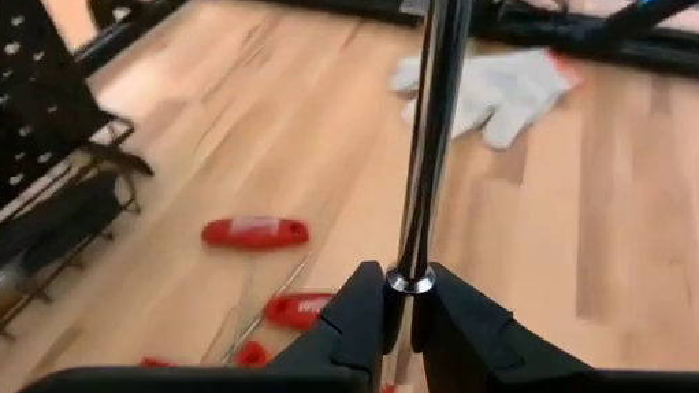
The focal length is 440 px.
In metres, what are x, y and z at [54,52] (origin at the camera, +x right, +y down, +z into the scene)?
(-0.219, -0.106, 0.332)

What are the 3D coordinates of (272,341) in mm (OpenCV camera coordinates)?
(-48, 91, 275)

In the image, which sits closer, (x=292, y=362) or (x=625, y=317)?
(x=292, y=362)

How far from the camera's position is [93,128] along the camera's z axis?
14.90 inches

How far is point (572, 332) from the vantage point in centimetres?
27.8

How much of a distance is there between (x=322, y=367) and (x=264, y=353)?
0.713 feet

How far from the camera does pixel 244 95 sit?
44.7cm

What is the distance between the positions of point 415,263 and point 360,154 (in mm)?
304

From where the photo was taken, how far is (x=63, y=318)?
286mm

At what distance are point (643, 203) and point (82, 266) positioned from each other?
0.430 m

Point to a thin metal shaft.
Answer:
[442, 108]

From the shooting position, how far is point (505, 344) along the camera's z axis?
64mm

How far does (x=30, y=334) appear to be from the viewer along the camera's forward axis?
0.279m

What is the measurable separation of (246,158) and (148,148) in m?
0.090

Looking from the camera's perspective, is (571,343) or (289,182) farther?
(289,182)

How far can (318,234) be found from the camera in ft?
1.088

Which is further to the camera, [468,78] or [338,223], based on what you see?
[468,78]

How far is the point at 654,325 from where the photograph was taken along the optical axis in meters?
0.281
